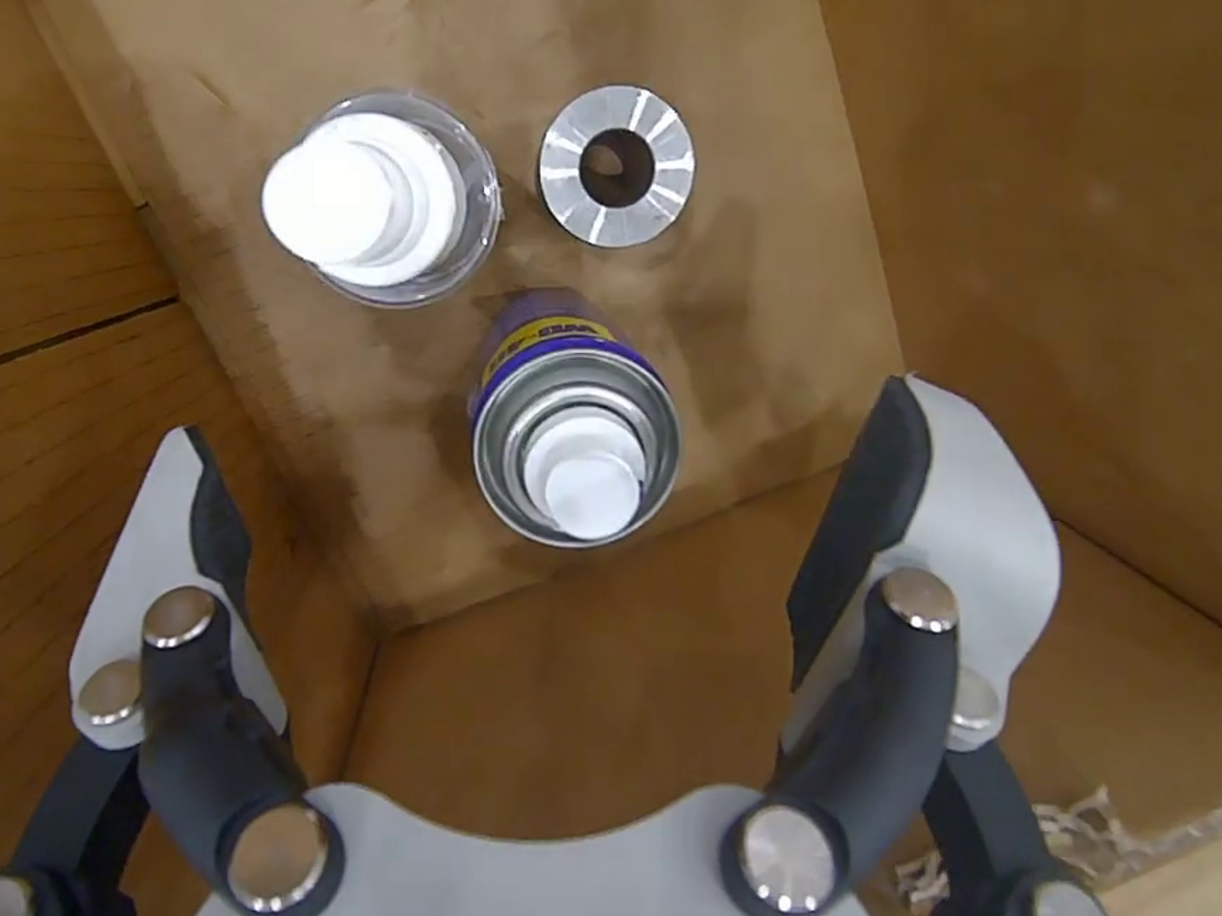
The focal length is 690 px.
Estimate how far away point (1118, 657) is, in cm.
14.6
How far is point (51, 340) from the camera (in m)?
0.161
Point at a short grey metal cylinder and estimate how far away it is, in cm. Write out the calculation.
Location: (620, 127)
Edges: (616, 85), (616, 246)
Size in pixels = 246 − 85 = 161 px
Actual size ≈ 4.2 cm
Depth = focal length × actual size / size in pixels = 690 × 4.2 / 161 = 18.0 cm
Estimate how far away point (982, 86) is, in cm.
15.1
